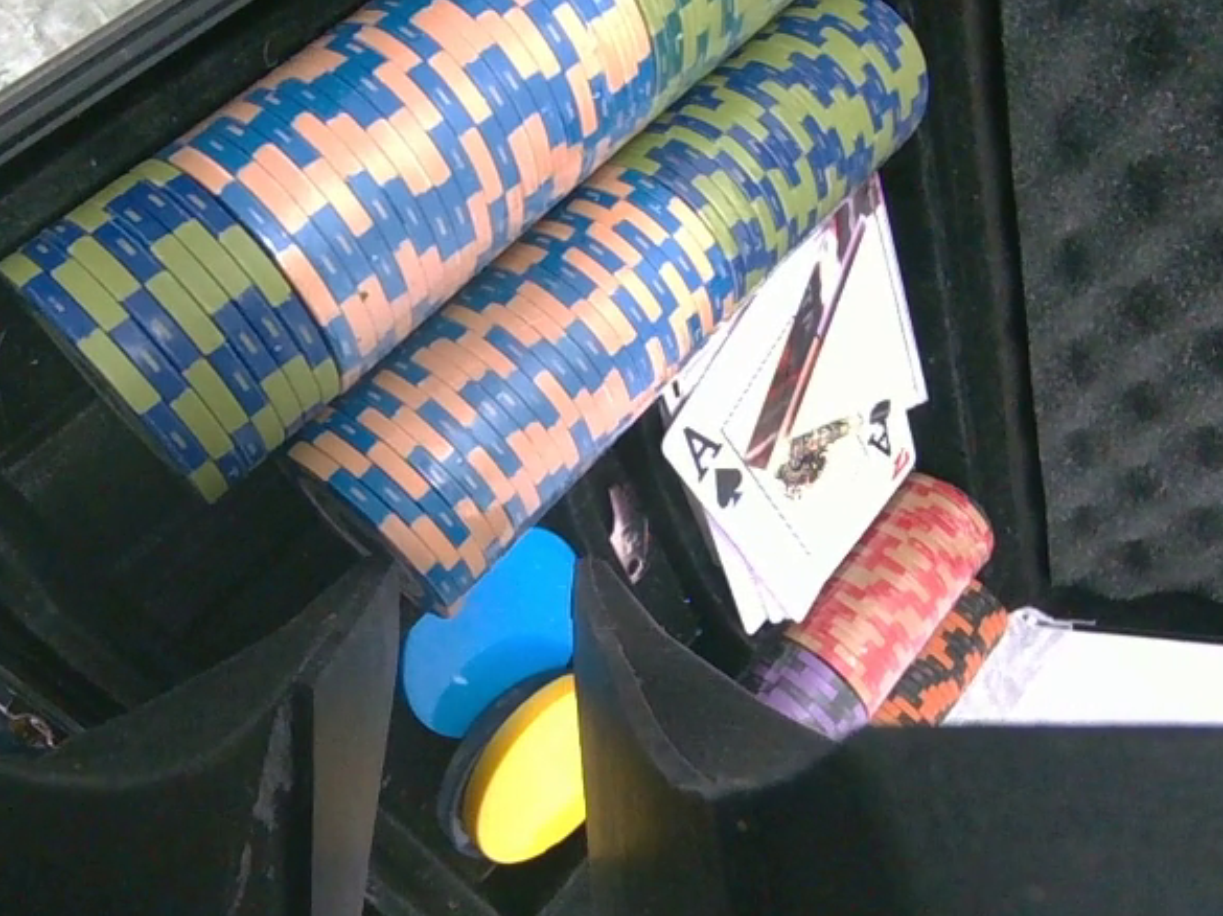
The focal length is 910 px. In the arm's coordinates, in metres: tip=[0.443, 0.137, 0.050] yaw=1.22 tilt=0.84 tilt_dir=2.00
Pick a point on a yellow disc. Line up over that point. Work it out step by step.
Yellow disc: pixel (527, 787)
Where the gripper would land: (481, 578)
Offset right in the picture ≈ 0.027 m
Offset up in the picture ≈ -0.068 m
Picture right, in the arm's axes = (cos(yaw), sin(yaw)) = (cos(1.22), sin(1.22)) = (0.344, 0.939)
Picture up, in the arm's axes = (-sin(yaw), cos(yaw)) = (-0.939, 0.344)
Move = offset right × picture right + offset up × picture up = 0.027 × (0.344, 0.939) + (-0.068) × (-0.939, 0.344) = (0.073, 0.002) m
New position = tip + move = (0.443, 0.137) + (0.073, 0.002) = (0.516, 0.139) m
Length of the move = √(0.073² + 0.002²) = 0.073 m
Lined up before moving (within 0.02 m)? 0.073 ≥ 0.02, so no
